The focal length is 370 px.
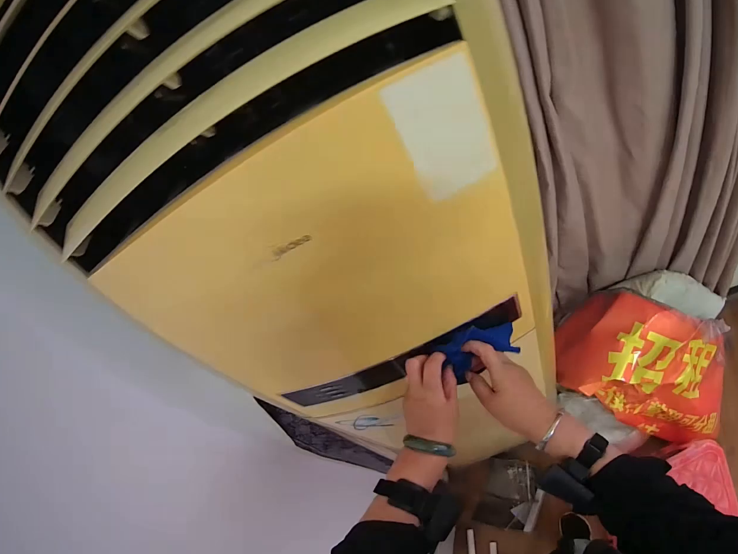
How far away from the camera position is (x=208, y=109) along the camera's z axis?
215 millimetres

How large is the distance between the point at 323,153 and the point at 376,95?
0.178 ft

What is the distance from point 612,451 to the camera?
323 millimetres

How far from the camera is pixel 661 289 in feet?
2.541

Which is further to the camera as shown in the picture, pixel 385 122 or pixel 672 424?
pixel 672 424

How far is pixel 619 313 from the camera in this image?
712 millimetres

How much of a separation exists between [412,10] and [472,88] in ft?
0.244

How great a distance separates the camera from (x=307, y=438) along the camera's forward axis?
76.5cm

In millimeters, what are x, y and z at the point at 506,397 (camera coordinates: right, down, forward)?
(163, 152, 407)

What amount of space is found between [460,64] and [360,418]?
0.565m

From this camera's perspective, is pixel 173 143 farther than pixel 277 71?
Yes

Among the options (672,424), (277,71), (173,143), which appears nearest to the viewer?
(277,71)

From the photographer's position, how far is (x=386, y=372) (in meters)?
0.504

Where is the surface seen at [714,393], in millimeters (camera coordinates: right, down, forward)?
(1010, 391, 676)

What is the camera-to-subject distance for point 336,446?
0.825m

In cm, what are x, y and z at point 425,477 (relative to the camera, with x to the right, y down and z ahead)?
(5.8, 23.8, 38.0)

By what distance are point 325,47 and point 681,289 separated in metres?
1.128

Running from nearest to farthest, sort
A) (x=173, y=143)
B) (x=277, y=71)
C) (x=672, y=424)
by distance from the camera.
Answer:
(x=277, y=71)
(x=173, y=143)
(x=672, y=424)

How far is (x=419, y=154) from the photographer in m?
0.256

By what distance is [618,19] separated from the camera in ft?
1.217

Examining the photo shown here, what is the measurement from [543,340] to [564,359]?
0.871 feet

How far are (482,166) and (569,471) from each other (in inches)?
13.28
